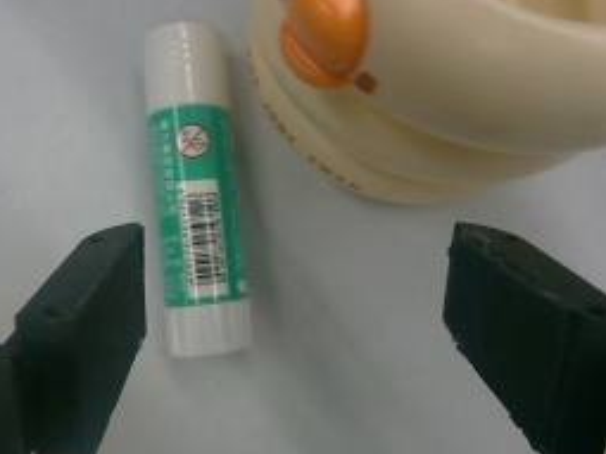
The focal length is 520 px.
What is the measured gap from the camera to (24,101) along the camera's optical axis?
6.40 inches

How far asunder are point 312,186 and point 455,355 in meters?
0.071

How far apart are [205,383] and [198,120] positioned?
8.2cm

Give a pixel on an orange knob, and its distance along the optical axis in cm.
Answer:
[324, 24], 7.9 cm

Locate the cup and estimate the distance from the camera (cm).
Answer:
(507,62), 7.6 cm

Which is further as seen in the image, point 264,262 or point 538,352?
point 264,262

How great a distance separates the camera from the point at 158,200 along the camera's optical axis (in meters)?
0.145

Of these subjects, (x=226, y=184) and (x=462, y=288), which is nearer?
(x=462, y=288)

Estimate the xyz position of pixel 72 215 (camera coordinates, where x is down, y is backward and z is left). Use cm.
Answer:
(-0.4, -16.2, 7.5)

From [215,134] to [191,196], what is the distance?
0.063 ft

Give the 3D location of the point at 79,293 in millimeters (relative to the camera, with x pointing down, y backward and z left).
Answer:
(9, -70, 32)

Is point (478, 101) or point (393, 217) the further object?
point (393, 217)

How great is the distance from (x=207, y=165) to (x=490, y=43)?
87mm

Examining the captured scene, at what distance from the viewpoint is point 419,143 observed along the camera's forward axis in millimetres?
108

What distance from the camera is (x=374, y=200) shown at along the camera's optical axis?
172mm

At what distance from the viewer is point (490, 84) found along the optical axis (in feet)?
0.258

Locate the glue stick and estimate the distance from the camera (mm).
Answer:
[198,193], 142 mm

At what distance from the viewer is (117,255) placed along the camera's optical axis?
0.083 metres

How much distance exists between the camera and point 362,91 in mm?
90

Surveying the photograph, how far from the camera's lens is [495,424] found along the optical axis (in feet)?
0.561
